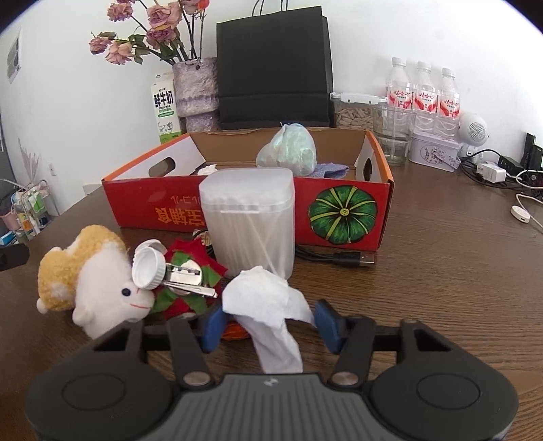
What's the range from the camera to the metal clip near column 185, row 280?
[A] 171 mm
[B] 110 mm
[A]
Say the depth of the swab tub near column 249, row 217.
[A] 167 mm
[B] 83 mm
[A]
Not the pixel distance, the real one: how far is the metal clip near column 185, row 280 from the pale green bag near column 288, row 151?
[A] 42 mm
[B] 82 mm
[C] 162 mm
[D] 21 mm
[C]
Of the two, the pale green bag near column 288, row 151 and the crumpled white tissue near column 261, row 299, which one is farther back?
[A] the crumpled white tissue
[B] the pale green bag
[B]
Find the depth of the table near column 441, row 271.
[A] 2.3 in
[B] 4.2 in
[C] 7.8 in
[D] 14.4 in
[C]
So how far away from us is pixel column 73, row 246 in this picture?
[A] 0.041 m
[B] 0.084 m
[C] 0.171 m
[C]
